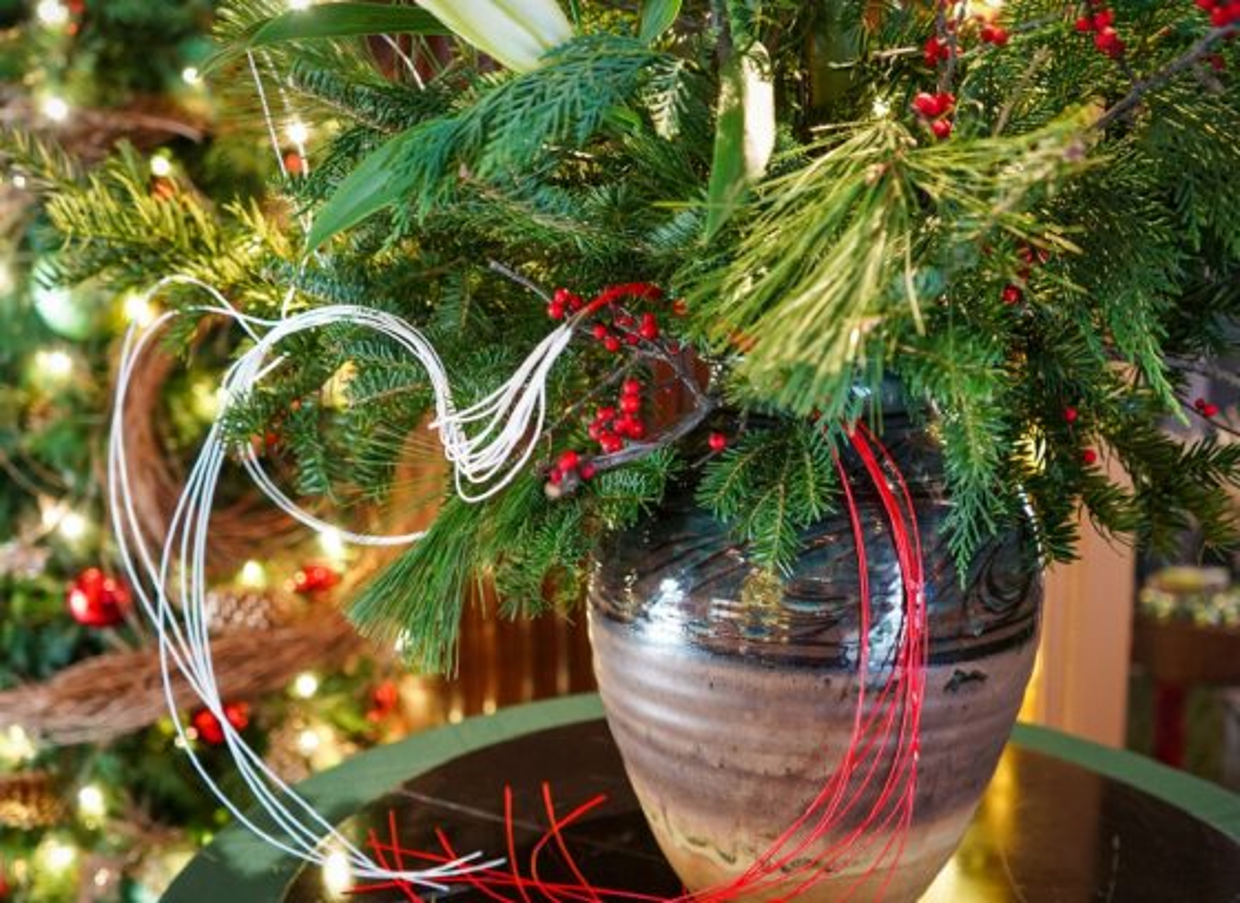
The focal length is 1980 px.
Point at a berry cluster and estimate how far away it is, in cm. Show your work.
Location: (627, 330)
Edge pixels: (594, 337), (658, 324)
Size in the image = √((658 - 594)² + (337 - 324)²) = 65 px
Actual size ≈ 3.4 cm
Depth = focal length · actual size / size in the image = 1980 · 3.4 / 65 = 103.6 cm
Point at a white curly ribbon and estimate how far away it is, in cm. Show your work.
Location: (184, 543)
Edge pixels: (215, 795), (366, 308)
Size in the image = √((366 - 215)² + (795 - 308)²) = 510 px
Actual size ≈ 29.6 cm
Depth = focal length · actual size / size in the image = 1980 · 29.6 / 510 = 114.9 cm
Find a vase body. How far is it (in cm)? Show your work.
Location: (793, 676)
Edge pixels: (607, 715), (1037, 623)
Size in the image = √((1037 - 607)² + (715 - 623)²) = 440 px
Actual size ≈ 23.2 cm
Depth = focal length · actual size / size in the image = 1980 · 23.2 / 440 = 104.4 cm
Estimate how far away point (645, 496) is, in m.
1.033
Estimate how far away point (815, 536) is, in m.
1.014
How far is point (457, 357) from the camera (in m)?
1.085
